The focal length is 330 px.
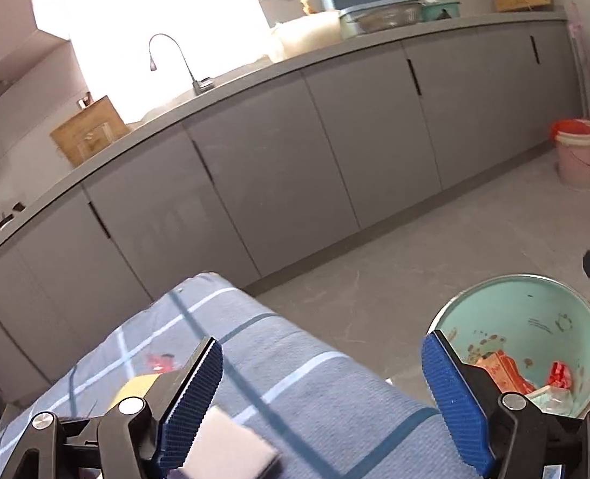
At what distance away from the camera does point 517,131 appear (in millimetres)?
1284

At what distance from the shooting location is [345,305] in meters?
1.082

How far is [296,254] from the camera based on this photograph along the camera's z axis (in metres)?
1.268

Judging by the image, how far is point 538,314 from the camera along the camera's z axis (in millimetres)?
353

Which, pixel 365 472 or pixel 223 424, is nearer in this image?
pixel 365 472

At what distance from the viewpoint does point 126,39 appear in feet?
4.178

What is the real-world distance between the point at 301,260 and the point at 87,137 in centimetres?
114.6

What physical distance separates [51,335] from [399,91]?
175.2 cm

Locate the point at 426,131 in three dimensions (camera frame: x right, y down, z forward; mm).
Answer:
(508, -429, 1192)

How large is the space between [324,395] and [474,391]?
0.180 meters

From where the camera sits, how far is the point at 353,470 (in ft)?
0.553

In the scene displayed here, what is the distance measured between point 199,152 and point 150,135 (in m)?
0.179

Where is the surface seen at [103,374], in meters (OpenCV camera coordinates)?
(-0.254, 0.172, 0.360)

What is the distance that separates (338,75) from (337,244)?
2.099ft

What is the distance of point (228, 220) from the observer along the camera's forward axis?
1.157 m

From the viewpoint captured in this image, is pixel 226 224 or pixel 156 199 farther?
pixel 226 224

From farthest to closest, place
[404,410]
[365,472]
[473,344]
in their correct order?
[473,344] > [404,410] > [365,472]

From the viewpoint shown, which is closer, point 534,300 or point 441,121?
point 534,300

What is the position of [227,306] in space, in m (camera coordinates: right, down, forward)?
(-0.083, 0.081, 0.398)

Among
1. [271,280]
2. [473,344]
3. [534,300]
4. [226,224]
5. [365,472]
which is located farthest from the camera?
[271,280]

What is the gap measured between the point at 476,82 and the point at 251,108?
0.942m

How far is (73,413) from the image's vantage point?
12.07 inches

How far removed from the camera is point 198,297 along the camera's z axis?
442mm
